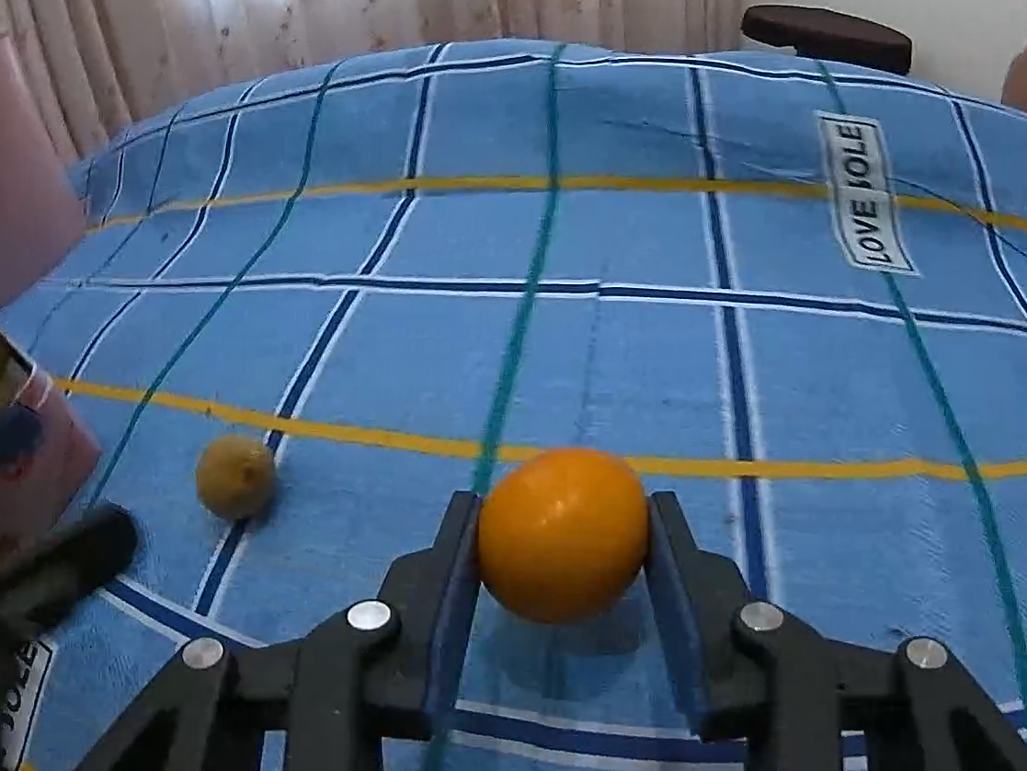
Question: If the arm must grab whichever item is horizontally nearer the left edge of the image, which does it take, the orange at x=564, y=527 or the small fruit at x=233, y=474?
Answer: The small fruit

Question: Scanning the image column by column from left to right, which do you reach first, the orange at x=564, y=527 or the small fruit at x=233, y=474?
Answer: The small fruit

